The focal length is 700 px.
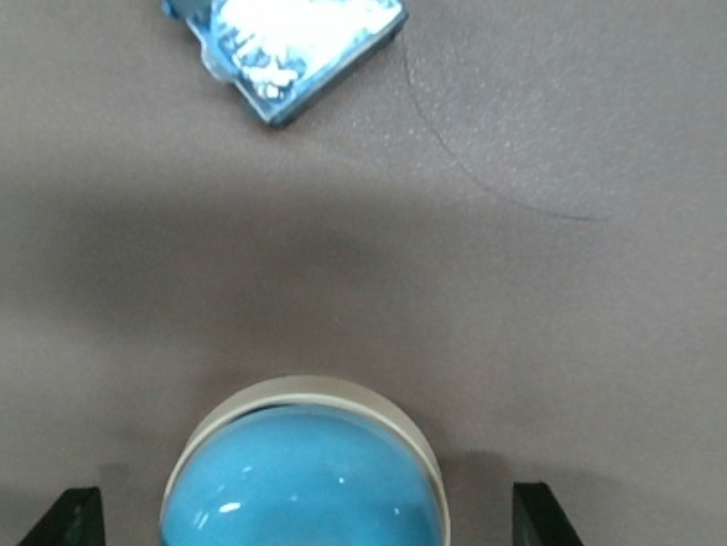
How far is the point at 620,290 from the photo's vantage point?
15.7 cm

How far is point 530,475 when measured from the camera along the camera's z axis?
0.164 metres

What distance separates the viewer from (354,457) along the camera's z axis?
134 millimetres

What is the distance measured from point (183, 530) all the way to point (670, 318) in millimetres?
113

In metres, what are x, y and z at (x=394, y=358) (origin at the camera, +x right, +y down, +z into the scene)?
(0.007, 0.019, 0.159)

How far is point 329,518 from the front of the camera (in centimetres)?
12.7

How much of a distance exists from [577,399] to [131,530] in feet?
0.355

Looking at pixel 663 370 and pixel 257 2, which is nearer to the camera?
pixel 257 2

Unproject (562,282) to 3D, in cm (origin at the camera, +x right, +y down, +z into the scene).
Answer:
(4.5, 0.2, 15.7)

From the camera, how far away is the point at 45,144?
15.1cm

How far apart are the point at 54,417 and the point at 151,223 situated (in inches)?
2.00

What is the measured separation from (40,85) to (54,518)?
0.296ft

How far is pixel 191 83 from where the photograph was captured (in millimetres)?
149

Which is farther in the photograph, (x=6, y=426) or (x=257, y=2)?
(x=6, y=426)

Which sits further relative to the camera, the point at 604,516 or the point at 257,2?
the point at 604,516

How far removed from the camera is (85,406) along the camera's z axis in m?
0.160

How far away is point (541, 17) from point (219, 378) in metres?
0.107

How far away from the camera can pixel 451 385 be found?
0.526 feet

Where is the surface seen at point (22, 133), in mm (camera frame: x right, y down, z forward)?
(-75, -31, 150)

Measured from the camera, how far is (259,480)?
13.0cm

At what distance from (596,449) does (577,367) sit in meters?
0.020
